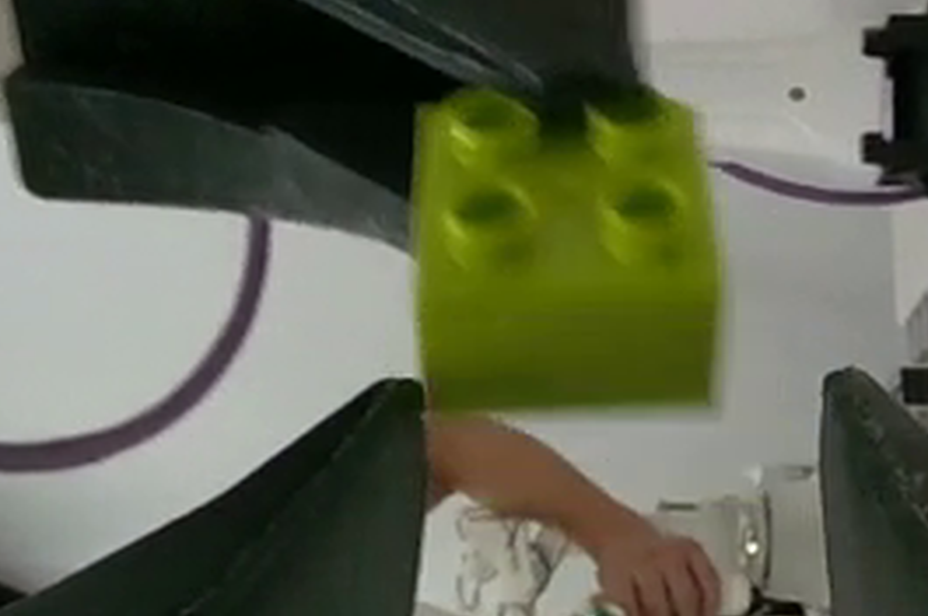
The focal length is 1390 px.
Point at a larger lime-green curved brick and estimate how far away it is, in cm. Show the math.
Location: (569, 246)
Opposite edges: (418, 252), (719, 252)
Apparent size = 719 - 418 = 301 px
Real size ≈ 3.1 cm
Depth = focal length · real size / apparent size = 1390 · 3.1 / 301 = 14.3 cm
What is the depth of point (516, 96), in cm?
15.4
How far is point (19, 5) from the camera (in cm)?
22.3
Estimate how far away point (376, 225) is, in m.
0.19
